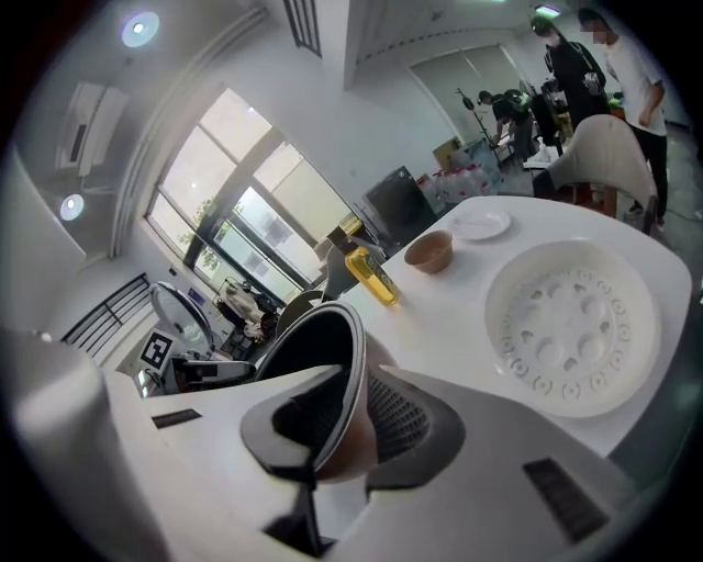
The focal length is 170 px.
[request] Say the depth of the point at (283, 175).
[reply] In camera coordinates, the point at (283, 175) has a depth of 2.86 meters.
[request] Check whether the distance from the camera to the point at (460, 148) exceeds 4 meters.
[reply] Nope
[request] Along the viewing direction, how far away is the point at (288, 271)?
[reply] The point at (288, 271) has a depth from the camera of 3.85 meters.
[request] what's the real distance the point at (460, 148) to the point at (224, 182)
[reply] A straight line from the point at (460, 148) to the point at (224, 182) would be 4.73 meters long.
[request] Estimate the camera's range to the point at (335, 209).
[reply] The point at (335, 209) has a depth from the camera of 3.28 meters.
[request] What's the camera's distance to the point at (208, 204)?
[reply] The point at (208, 204) lies at roughly 2.88 meters from the camera.
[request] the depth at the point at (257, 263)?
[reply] The point at (257, 263) is at a depth of 3.71 meters.
